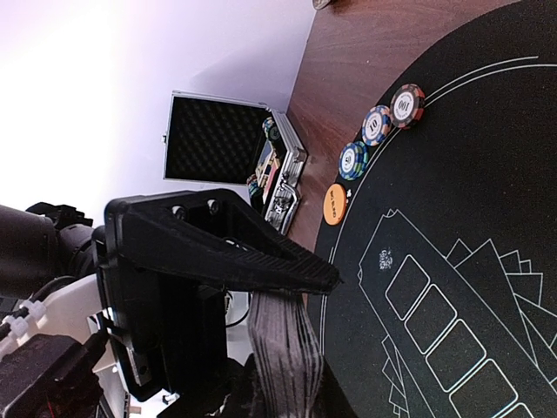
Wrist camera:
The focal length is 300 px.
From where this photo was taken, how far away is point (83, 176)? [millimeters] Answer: 616 mm.
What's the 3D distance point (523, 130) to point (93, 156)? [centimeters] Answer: 76.1 cm.
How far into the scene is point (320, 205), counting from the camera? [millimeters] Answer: 393 mm.
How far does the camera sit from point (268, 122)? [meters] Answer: 0.574 m.
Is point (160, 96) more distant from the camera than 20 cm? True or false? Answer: True.
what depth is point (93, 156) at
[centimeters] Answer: 60.0 cm.
